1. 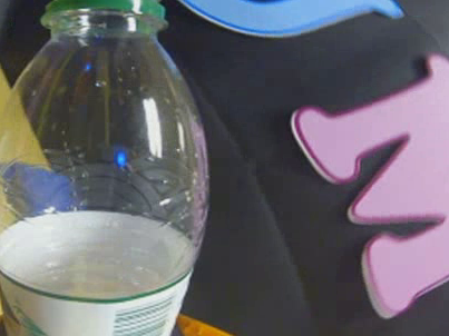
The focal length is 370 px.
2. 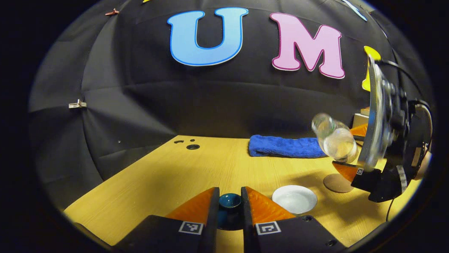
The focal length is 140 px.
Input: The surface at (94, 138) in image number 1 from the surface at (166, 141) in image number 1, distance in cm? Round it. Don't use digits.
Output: two centimetres
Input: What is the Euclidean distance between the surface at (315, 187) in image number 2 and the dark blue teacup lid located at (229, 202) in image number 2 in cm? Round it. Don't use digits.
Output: twenty-five centimetres
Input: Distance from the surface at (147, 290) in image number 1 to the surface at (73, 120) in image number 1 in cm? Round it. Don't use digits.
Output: five centimetres
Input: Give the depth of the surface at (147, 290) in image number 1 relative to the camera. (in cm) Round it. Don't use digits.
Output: nine centimetres
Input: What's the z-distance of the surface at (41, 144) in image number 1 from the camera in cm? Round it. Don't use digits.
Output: eight centimetres
